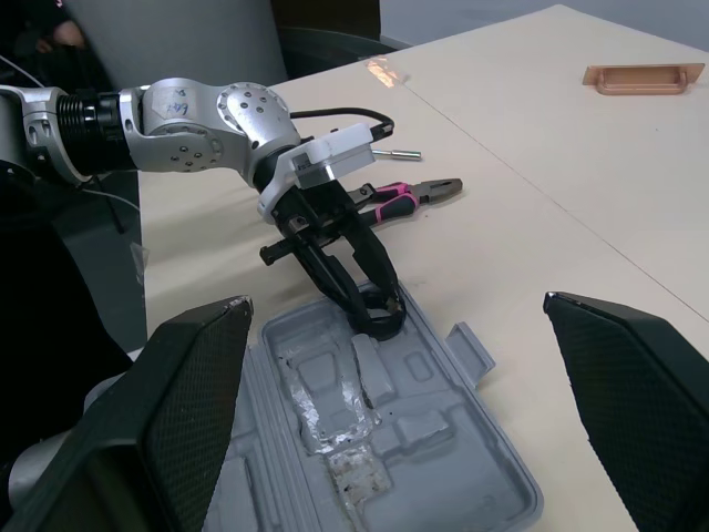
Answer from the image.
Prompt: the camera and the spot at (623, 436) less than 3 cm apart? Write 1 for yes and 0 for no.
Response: 0

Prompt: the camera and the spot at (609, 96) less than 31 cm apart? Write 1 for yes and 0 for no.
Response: 0

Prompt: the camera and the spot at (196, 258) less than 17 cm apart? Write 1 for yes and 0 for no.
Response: 0

